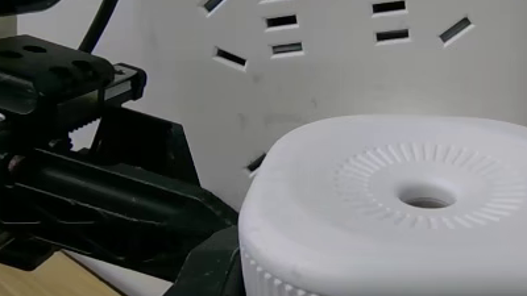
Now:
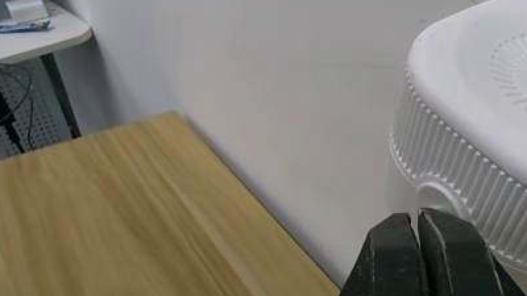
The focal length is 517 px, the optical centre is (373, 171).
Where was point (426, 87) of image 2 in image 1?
moved
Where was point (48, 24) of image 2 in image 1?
out of view
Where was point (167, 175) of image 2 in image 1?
[18, 291]
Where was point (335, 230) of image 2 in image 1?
out of view
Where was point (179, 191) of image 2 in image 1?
out of view
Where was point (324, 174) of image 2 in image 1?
hidden
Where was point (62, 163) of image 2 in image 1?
out of view
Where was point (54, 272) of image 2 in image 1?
out of view
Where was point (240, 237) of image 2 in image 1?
out of view
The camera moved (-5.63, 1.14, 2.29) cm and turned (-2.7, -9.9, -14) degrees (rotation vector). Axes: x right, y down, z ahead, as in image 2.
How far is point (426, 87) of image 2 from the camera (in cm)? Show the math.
Same point in image 1: it moved, so can't triangulate
Depth ≈ 10.0 cm
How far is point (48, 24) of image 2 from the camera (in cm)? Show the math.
Same point in image 1: out of view, so can't triangulate
Depth ≈ 95.7 cm
